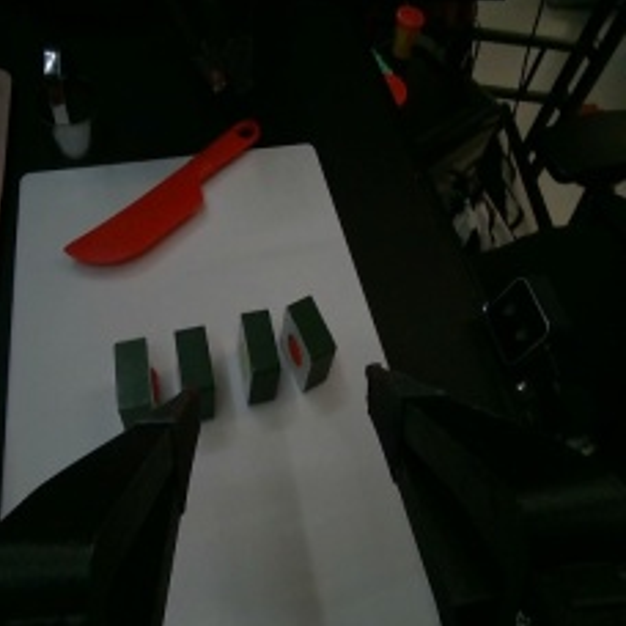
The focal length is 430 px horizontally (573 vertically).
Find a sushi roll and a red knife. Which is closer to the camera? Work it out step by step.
Sushi roll: at (196, 363), depth ≈ 27.5 cm
Red knife: at (168, 199), depth ≈ 37.7 cm
Compare the depths: 27.5 < 37.7
Closer: sushi roll
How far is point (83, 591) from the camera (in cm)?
6.9
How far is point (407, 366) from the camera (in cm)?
34.2
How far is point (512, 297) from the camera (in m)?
0.339
